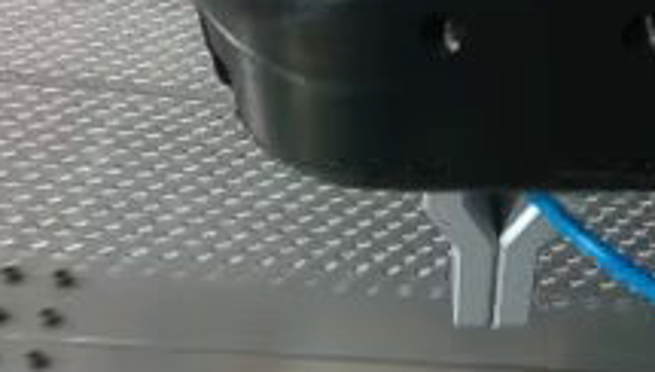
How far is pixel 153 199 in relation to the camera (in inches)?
24.76

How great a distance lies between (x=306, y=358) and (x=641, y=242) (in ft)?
0.807

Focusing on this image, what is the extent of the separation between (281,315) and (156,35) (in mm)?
299

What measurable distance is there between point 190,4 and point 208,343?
1.140 ft

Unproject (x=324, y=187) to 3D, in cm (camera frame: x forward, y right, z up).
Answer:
(64.3, -0.2, -0.1)

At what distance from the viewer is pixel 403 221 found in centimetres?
62.2

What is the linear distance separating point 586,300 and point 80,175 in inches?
13.56

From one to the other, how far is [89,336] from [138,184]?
0.128 meters

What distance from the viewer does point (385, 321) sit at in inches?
21.97

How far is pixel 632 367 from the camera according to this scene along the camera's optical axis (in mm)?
537

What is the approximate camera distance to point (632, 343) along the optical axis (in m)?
0.550

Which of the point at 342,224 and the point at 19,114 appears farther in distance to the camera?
the point at 19,114

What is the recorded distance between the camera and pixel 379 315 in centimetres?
56.2

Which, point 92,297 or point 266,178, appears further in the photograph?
point 266,178

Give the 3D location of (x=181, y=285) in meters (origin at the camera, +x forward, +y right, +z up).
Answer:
(0.575, -0.089, -0.061)

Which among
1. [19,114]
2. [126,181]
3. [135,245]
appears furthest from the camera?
[19,114]

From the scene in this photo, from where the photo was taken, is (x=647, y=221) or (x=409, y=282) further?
(x=647, y=221)

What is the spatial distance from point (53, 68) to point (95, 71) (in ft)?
0.100

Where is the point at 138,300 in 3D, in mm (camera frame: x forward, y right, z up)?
(567, -113, -69)

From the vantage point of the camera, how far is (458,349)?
0.545 metres

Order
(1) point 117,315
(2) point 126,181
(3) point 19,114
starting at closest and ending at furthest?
1. (1) point 117,315
2. (2) point 126,181
3. (3) point 19,114

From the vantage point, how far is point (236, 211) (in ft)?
2.041

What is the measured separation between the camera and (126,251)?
0.594 metres
